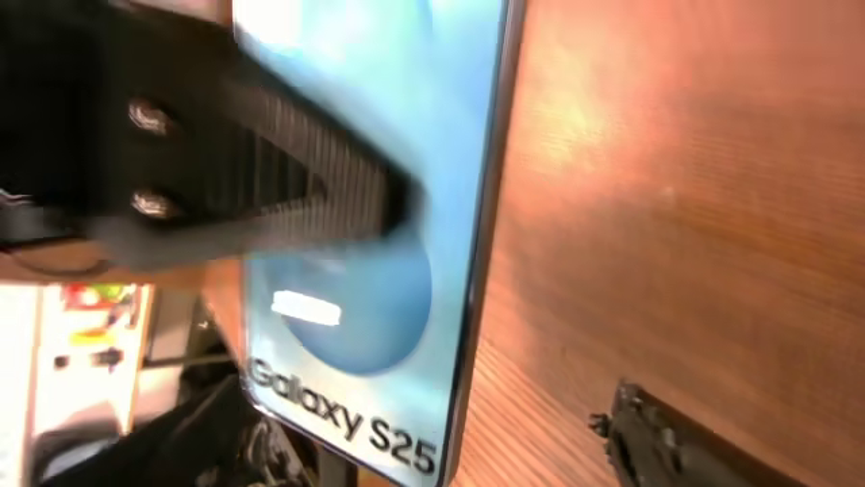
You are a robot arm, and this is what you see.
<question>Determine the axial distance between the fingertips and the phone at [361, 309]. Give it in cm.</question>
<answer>1.4 centimeters ahead.</answer>
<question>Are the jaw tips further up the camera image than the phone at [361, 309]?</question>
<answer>No.</answer>
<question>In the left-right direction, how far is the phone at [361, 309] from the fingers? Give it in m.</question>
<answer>Around 0.015 meters left.</answer>
